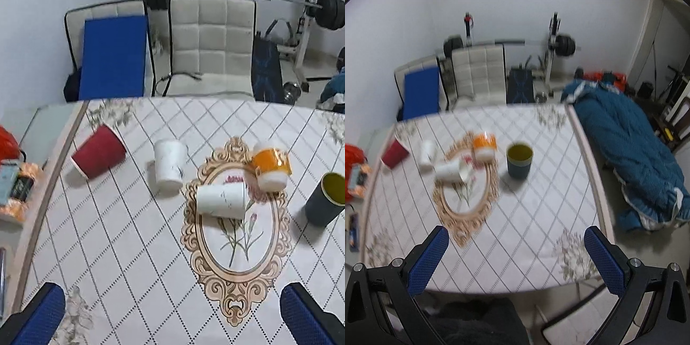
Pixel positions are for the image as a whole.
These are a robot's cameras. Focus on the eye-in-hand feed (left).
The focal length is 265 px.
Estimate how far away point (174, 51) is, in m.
1.14
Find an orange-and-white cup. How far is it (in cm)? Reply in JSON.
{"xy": [273, 167], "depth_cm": 48.9}
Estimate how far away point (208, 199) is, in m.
0.47
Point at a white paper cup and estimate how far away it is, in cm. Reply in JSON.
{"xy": [219, 199], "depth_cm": 46.8}
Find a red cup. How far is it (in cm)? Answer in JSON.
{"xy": [99, 156], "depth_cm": 54.3}
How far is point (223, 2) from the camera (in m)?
0.92
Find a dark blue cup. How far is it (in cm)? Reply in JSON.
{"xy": [327, 198], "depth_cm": 40.4}
